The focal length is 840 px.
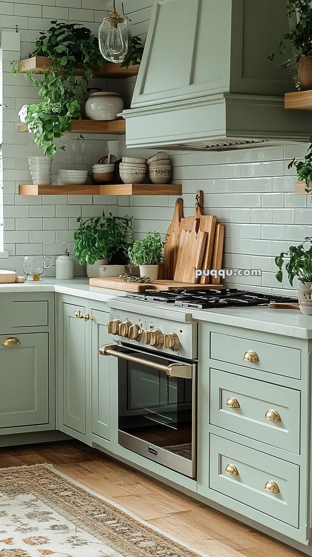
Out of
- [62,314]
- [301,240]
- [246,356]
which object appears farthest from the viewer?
[62,314]

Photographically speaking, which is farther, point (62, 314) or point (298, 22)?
point (62, 314)

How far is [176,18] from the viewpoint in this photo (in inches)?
173

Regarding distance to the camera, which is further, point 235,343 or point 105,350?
point 105,350

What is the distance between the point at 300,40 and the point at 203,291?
139 cm

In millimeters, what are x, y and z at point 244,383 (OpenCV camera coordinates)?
(368, 439, 3516)

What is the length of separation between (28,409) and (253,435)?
1.95 metres

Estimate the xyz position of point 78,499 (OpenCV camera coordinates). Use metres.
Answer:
(-0.37, 1.07, 4.07)

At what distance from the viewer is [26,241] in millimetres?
5623

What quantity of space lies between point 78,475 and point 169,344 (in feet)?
3.52

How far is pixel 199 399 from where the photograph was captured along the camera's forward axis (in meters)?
3.80

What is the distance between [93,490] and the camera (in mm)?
4243

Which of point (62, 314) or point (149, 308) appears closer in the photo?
point (149, 308)

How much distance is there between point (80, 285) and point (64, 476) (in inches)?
46.1

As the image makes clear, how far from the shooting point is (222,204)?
186 inches

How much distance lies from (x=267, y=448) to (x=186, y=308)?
798mm

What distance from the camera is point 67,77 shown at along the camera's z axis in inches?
208

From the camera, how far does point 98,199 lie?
19.3 ft

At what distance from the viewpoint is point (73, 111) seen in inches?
206

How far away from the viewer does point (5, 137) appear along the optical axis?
18.1ft

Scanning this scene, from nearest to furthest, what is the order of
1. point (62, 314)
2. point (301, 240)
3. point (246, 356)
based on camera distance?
1. point (246, 356)
2. point (301, 240)
3. point (62, 314)

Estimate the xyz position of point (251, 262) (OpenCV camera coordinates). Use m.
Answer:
(0.51, -0.09, 4.51)

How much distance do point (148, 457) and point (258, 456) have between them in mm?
907
